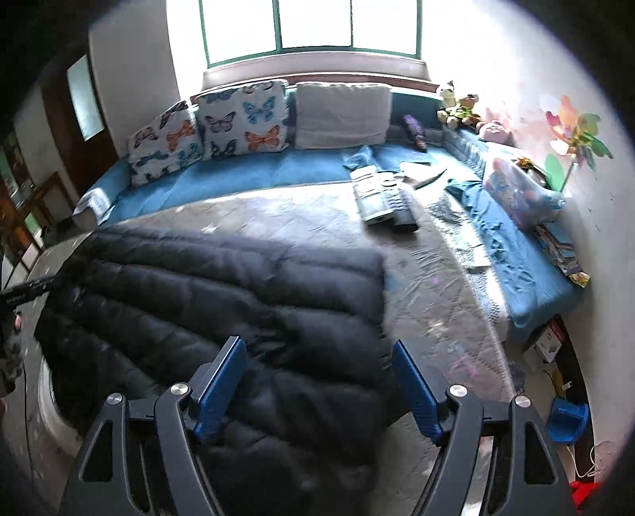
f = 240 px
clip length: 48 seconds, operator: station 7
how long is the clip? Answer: 48 seconds
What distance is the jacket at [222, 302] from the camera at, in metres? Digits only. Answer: 0.160
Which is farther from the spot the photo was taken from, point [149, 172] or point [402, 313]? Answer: point [149, 172]
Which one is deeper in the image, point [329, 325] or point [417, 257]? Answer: point [417, 257]
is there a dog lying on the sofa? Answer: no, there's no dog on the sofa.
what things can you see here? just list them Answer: blue sofa, butterfly pillows, white pillow, stuffed toys, black quilted item, window, colorful pinwheel, blue container, gripper jaws
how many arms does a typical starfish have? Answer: a typical starfish has five arms.
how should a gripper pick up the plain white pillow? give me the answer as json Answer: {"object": "white pillow", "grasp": "pinch a top corner or edge", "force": "gentle but firm", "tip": "lift slowly so the fabric doesn't slip"}
